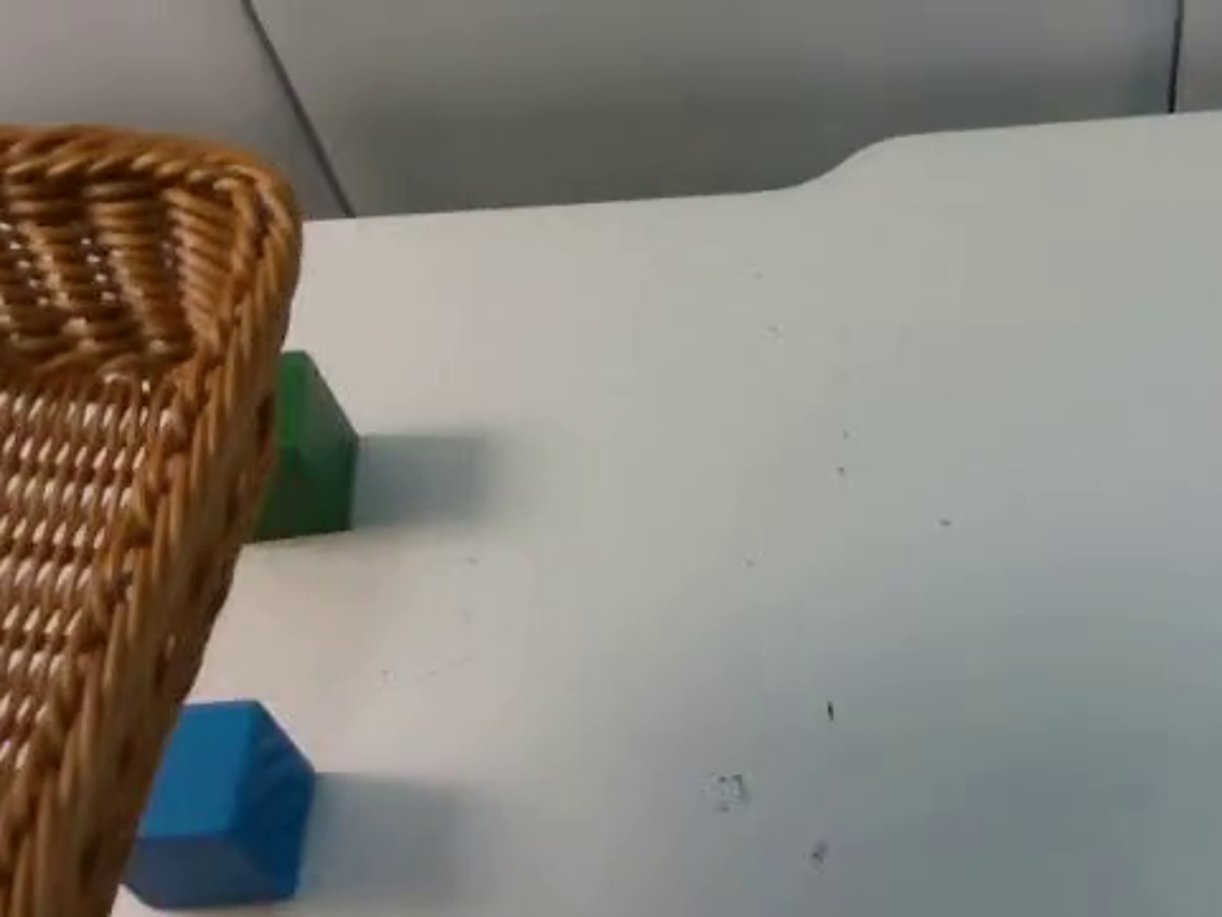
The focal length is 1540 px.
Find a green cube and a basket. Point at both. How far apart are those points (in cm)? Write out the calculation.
Green cube: pixel (308, 455), depth ≈ 57.9 cm
Basket: pixel (92, 486), depth ≈ 37.2 cm
Difference in the image plane ≈ 3.7 cm
Depth difference = 57.9 - 37.2 = 20.7 cm
Straight-line distance = √(difference in the image plane² + depth difference²) = √(3.7² + 20.7²) = 21.0 cm
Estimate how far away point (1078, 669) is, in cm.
53.5
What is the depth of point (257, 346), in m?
0.357
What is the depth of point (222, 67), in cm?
72.3
